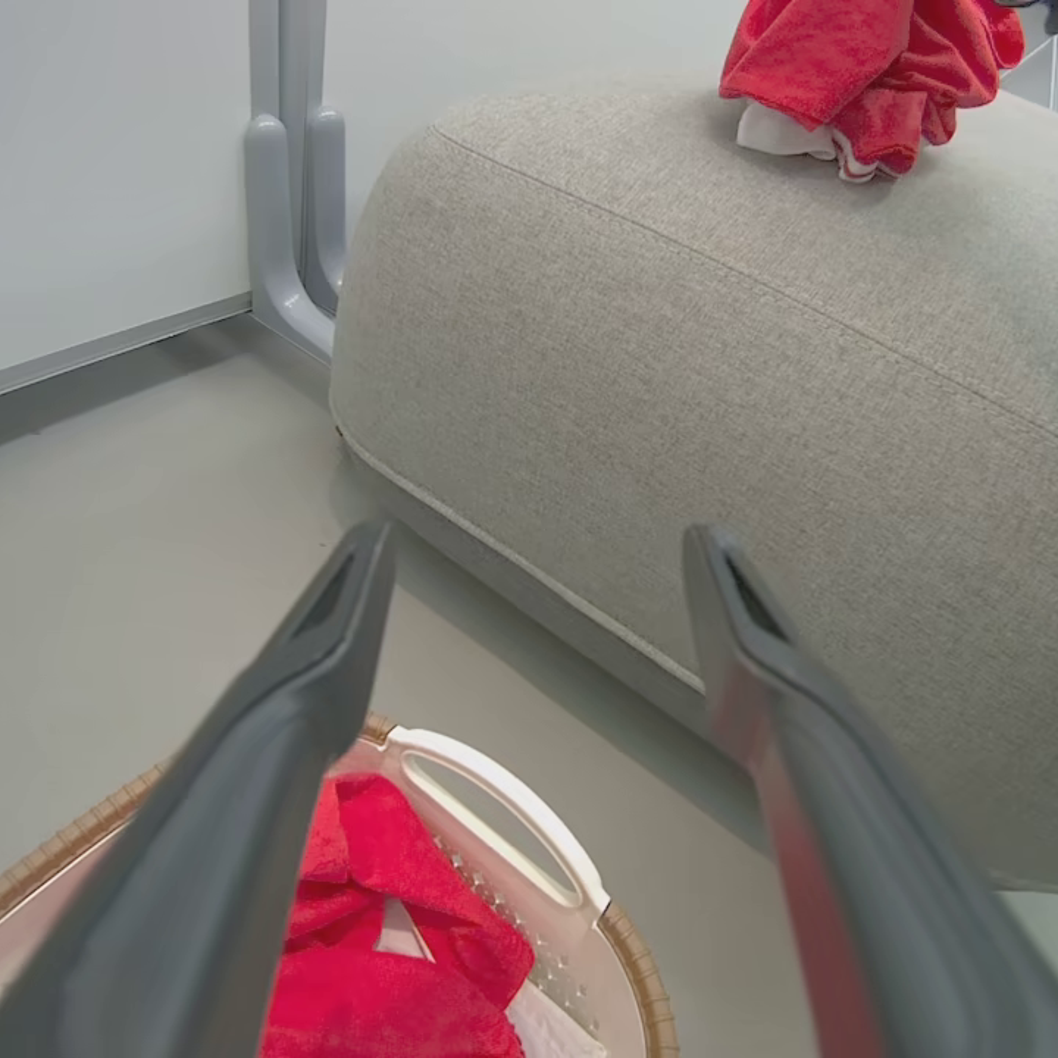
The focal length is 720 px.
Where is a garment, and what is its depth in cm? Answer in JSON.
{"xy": [866, 68], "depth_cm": 33.1}
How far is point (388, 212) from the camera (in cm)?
41.2
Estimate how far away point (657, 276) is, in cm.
34.3
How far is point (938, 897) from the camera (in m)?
0.06
